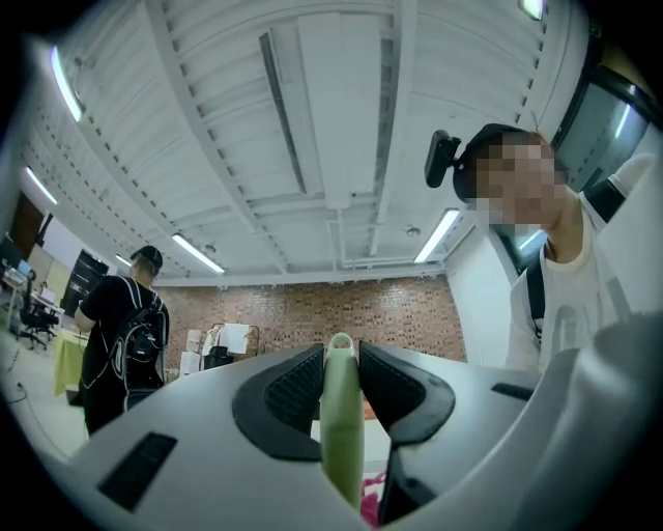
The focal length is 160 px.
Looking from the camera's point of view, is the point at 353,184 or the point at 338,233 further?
the point at 338,233

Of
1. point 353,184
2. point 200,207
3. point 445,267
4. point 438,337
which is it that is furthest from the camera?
point 445,267

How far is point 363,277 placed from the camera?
3.087 metres

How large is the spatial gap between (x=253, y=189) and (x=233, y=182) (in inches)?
10.16

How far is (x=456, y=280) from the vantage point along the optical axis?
2.683 m

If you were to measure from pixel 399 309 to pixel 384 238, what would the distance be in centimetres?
135.8

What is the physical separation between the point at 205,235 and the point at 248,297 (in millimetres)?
1510

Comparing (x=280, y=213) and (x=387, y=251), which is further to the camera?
(x=387, y=251)

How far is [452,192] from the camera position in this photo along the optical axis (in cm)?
176.1

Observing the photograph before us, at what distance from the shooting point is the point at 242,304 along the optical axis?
299.6 centimetres

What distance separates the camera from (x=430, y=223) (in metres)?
2.297

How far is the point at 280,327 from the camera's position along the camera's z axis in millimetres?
2739

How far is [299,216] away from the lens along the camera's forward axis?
2176 mm

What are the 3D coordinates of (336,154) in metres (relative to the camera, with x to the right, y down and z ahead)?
(-0.006, -0.922, 1.139)

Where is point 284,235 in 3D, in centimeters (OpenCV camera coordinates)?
(-88.8, -49.0, 254.2)

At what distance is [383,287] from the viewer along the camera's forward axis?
300.4cm

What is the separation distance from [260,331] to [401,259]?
9.849 ft
